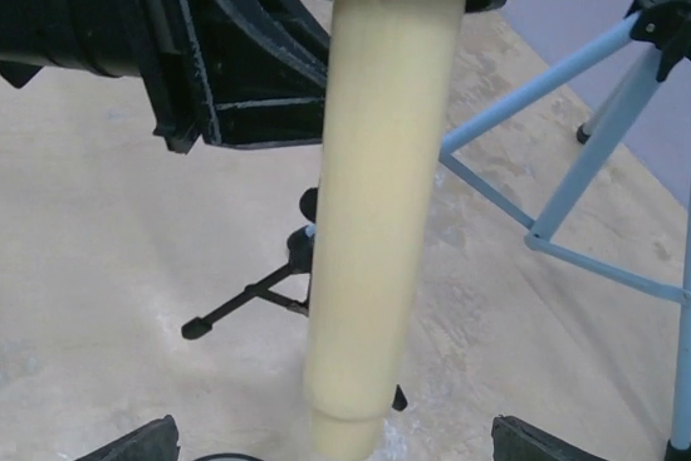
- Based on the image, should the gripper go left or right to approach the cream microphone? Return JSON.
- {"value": "right"}
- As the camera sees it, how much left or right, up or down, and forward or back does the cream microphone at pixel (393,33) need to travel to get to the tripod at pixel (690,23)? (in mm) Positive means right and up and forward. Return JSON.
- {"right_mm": 175, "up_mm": 85, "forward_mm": 160}
